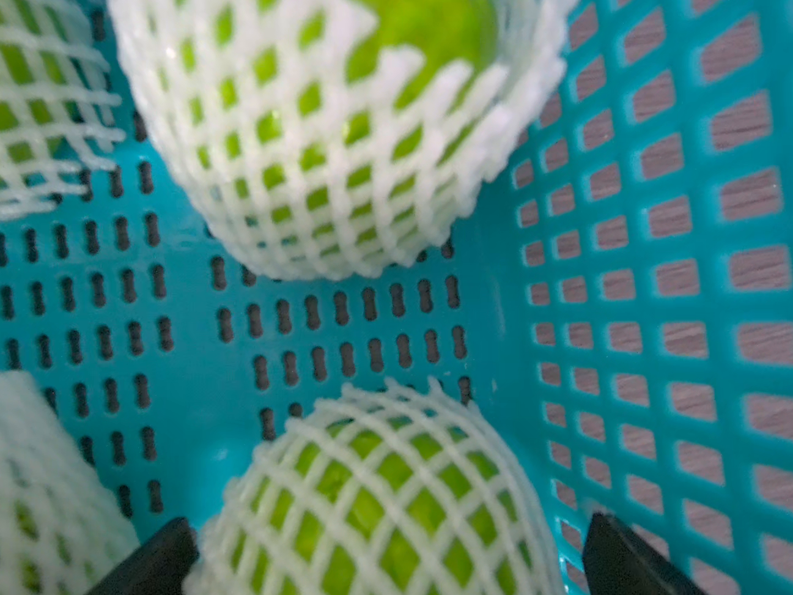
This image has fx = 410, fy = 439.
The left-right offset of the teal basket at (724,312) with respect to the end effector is 53 mm to the right.
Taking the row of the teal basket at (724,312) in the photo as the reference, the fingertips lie below it.
